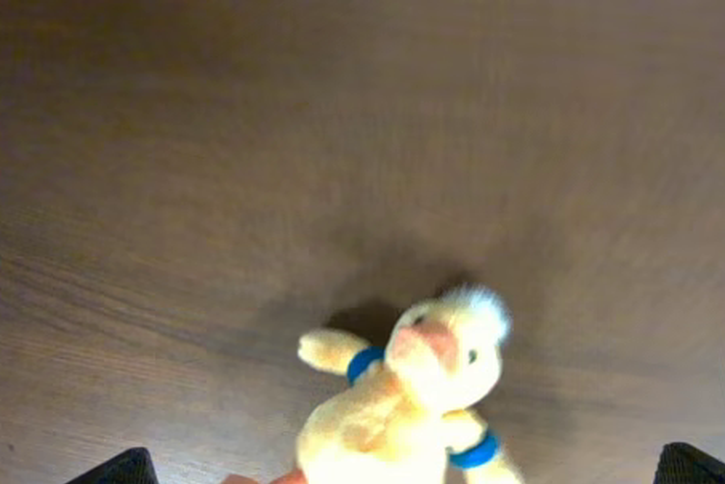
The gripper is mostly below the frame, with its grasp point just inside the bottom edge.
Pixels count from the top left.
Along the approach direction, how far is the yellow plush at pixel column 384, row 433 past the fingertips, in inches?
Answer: Around 3.5 in
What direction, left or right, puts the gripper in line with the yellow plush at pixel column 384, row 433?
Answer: Left
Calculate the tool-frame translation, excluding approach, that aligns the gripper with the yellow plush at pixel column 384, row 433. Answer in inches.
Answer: 0.4 in to the left, 2.8 in down
